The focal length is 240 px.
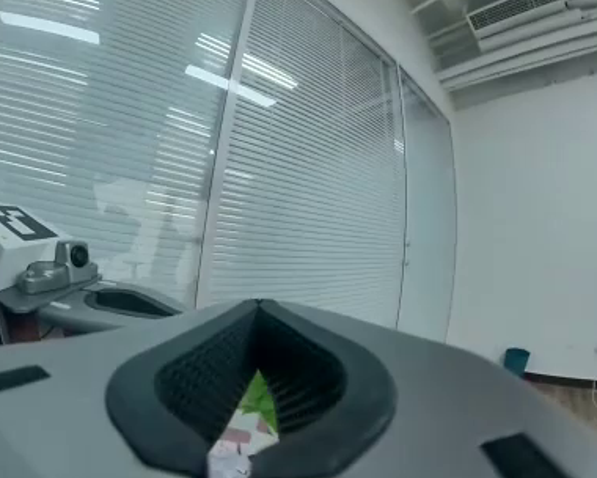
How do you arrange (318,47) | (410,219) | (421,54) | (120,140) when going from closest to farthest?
(120,140), (318,47), (410,219), (421,54)

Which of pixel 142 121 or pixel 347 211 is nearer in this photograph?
pixel 142 121

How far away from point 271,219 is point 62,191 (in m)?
0.58

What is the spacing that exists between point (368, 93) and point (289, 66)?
1.728 feet

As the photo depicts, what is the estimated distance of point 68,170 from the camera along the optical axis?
0.39 metres

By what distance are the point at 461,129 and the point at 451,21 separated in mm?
1118

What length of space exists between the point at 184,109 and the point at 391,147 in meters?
1.08

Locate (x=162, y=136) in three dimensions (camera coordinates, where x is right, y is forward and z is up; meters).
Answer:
(-0.356, 0.516, 0.261)

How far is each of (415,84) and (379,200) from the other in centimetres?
109.7

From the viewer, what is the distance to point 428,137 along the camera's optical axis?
1.56 metres

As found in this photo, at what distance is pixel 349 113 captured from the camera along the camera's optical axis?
0.97 m

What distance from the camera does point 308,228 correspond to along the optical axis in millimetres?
847

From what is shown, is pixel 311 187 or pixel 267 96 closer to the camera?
pixel 267 96

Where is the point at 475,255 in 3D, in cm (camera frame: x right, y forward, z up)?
(160.6, 198.2, -21.0)

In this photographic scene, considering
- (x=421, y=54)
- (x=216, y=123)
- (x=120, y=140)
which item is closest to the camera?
(x=120, y=140)

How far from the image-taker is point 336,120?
3.019 ft

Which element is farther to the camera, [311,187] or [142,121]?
[311,187]

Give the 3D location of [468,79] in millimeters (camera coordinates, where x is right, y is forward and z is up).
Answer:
(1658, 1675, 1371)

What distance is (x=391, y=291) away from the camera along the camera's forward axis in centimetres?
124.7

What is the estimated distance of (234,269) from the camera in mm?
676

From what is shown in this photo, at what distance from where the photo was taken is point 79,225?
1.385 feet

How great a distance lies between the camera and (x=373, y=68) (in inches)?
43.98

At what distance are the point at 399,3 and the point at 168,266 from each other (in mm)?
2623
